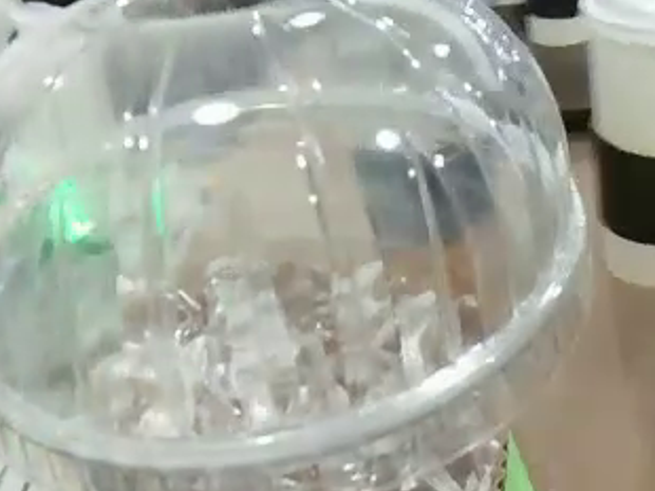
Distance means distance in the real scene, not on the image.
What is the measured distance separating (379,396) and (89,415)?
0.034 metres

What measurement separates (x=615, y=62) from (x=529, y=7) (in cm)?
41.8

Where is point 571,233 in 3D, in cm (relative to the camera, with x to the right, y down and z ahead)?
(3.2, -0.1, 9.7)

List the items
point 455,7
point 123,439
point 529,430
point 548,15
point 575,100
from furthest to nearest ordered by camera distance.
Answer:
point 548,15 → point 575,100 → point 529,430 → point 455,7 → point 123,439

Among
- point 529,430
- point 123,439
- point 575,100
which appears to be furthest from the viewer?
point 575,100

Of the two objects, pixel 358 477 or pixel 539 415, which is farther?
pixel 539 415

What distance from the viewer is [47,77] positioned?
0.097 meters

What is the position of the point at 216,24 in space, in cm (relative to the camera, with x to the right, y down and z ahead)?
(-1.5, -2.8, 9.6)

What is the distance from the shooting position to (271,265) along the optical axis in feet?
0.286

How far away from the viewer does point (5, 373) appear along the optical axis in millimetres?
88

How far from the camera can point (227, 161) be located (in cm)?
8.7

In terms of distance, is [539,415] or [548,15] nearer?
[539,415]

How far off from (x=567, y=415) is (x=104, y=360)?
0.306 metres

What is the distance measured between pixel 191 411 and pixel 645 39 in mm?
311

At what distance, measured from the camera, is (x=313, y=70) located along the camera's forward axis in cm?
9.1

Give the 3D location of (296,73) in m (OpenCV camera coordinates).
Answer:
(-0.004, -0.021, 0.091)

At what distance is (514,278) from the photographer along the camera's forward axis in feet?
0.301

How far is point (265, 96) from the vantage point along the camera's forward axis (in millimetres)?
90

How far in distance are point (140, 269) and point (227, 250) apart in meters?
0.010

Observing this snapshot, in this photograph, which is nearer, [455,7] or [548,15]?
[455,7]

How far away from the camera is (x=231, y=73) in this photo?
0.091m

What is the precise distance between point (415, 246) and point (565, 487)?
0.269 m

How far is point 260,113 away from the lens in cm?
8.8
